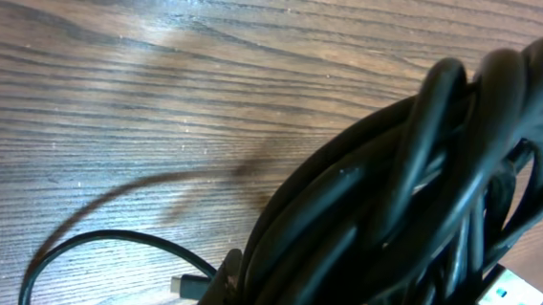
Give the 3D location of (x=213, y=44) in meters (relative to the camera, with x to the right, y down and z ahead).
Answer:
(-0.029, -0.053, 0.154)

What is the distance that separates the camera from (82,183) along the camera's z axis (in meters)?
0.153

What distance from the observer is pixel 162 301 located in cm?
20.5

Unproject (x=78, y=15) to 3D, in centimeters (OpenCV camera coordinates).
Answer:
(-7.9, -5.6, 12.7)

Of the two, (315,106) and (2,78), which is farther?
(315,106)

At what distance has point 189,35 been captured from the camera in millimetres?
148

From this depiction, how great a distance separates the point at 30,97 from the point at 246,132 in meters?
0.102

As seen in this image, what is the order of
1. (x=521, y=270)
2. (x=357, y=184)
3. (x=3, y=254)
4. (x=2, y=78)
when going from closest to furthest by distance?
(x=357, y=184) → (x=2, y=78) → (x=3, y=254) → (x=521, y=270)

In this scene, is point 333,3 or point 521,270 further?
point 521,270

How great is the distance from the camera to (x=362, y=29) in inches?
7.39

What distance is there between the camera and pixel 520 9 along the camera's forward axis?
0.241m

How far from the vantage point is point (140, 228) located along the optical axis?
17.7cm

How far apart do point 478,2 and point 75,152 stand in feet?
0.894

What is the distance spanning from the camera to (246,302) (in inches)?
2.87

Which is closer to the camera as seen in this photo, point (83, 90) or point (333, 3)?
point (83, 90)

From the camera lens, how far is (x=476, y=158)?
0.062 meters

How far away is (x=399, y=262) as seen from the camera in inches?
2.59

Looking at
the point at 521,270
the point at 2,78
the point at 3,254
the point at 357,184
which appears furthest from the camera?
the point at 521,270

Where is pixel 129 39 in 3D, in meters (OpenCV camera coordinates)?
(-0.063, -0.050, 0.138)

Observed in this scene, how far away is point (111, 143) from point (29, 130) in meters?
0.033

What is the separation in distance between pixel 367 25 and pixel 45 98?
6.84 inches

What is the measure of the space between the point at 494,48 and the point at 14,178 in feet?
1.078

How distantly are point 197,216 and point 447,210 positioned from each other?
0.502 feet
